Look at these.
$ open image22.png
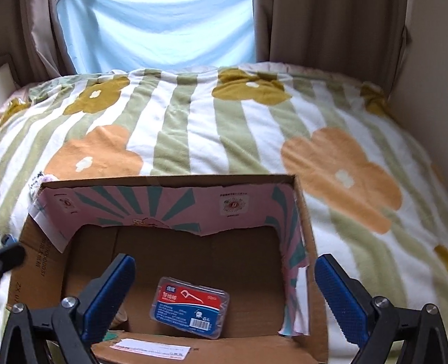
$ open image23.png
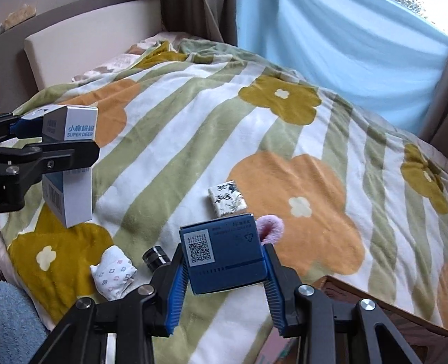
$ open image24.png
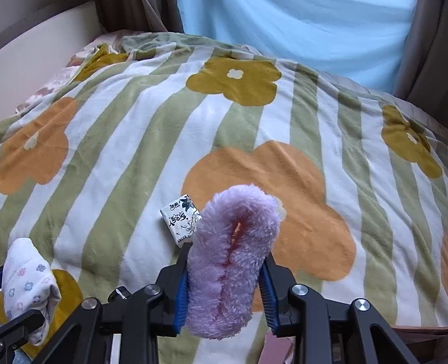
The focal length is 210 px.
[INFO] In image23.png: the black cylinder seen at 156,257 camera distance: 0.281 m
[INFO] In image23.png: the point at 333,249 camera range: 0.299 m
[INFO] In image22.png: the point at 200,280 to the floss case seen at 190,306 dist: 0.042 m
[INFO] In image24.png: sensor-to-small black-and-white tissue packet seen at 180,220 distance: 0.281 m
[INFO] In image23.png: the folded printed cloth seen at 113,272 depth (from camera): 0.246 m
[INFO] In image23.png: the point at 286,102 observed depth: 0.594 m
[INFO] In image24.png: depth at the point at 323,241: 0.274 m
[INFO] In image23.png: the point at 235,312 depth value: 0.259 m
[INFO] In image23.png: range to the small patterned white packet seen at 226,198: 0.339 m
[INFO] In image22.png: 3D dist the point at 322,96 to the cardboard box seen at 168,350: 0.777 m
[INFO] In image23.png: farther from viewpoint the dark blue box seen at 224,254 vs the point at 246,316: the point at 246,316
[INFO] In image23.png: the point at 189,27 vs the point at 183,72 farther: the point at 189,27
